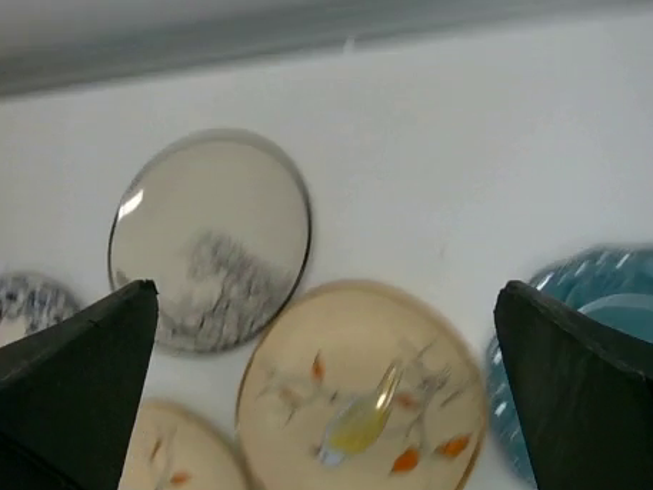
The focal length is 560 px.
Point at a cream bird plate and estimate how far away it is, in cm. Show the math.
Location: (362, 477)
Edge pixels: (259, 343), (460, 486)
Span in the image = √((460 - 259)² + (486 - 343)²) = 247 px
Real span ≈ 19.4 cm
Distance = focal length · real span / span in the image = 560 · 19.4 / 247 = 44.0 cm
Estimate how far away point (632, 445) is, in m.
0.08
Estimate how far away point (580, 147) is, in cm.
46.8
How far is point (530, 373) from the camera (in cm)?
12.4
